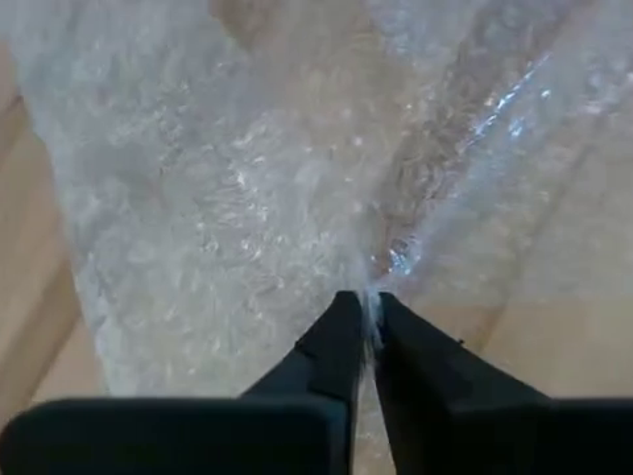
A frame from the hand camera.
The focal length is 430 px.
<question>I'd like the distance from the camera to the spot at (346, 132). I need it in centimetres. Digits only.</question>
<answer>16.0</answer>
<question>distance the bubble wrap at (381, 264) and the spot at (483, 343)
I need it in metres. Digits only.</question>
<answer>0.045</answer>
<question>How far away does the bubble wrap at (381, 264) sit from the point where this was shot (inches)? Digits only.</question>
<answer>6.1</answer>
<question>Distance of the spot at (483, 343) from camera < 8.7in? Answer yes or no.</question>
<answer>yes</answer>
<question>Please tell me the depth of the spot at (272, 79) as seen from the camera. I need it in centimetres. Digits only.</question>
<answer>16.4</answer>
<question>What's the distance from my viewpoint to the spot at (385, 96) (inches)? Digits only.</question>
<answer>6.3</answer>
